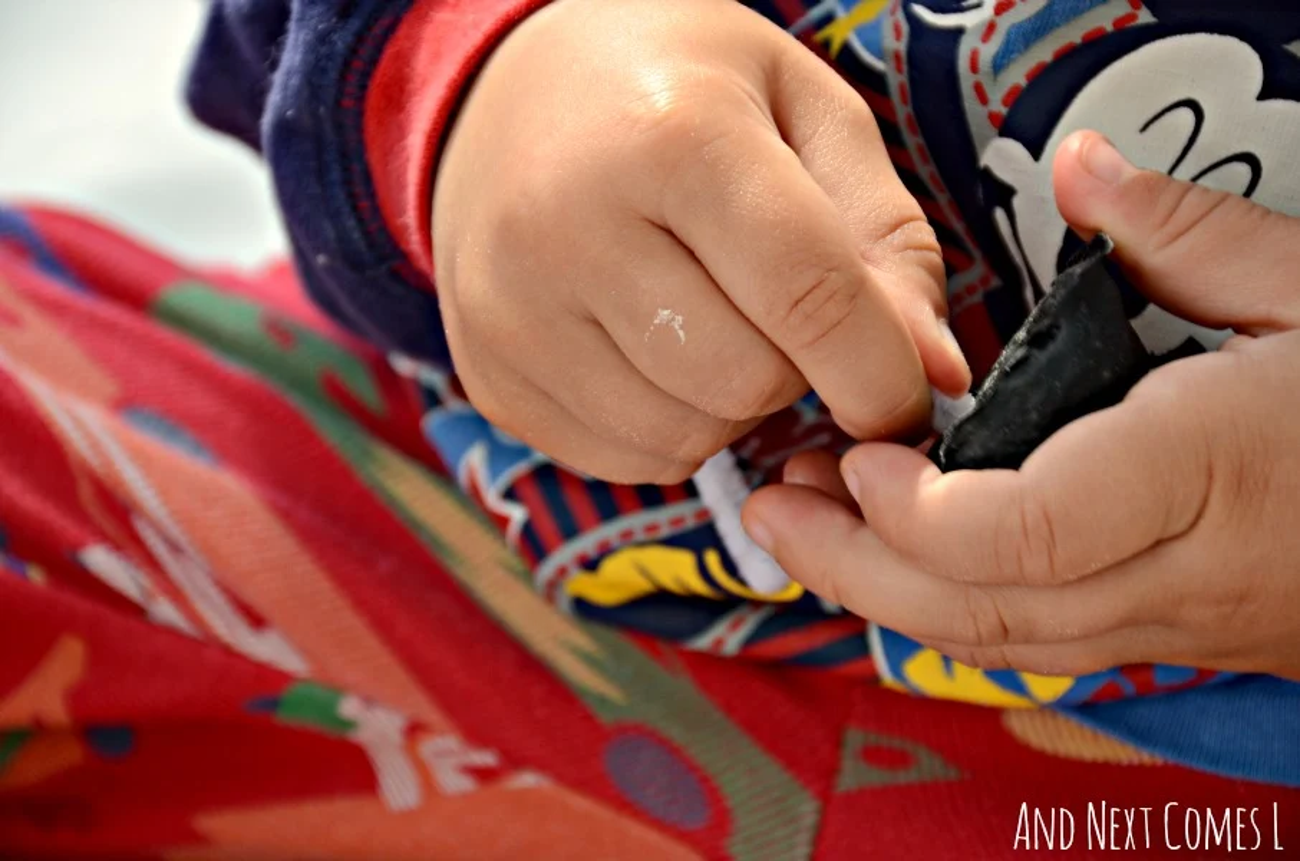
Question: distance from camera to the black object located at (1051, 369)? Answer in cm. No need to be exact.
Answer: 21

